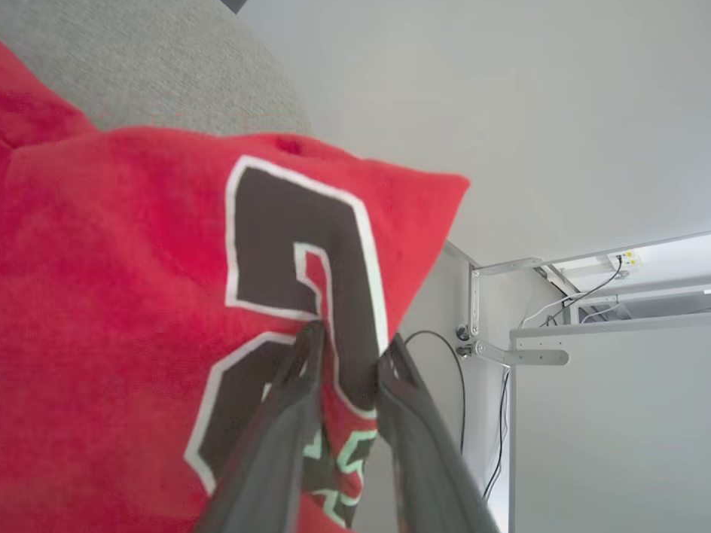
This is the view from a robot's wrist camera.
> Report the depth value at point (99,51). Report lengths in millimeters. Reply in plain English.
That's 179 millimeters.
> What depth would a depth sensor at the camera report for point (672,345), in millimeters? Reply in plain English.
It's roughly 577 millimeters from the lens.
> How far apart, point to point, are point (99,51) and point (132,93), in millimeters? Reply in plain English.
It comes to 24 millimeters.
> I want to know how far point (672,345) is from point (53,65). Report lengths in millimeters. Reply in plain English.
approx 786 millimeters
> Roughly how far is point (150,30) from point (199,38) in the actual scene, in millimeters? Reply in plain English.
My estimate is 35 millimeters.
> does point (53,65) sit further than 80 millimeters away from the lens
Yes
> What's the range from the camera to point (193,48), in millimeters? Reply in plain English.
Its depth is about 226 millimeters.
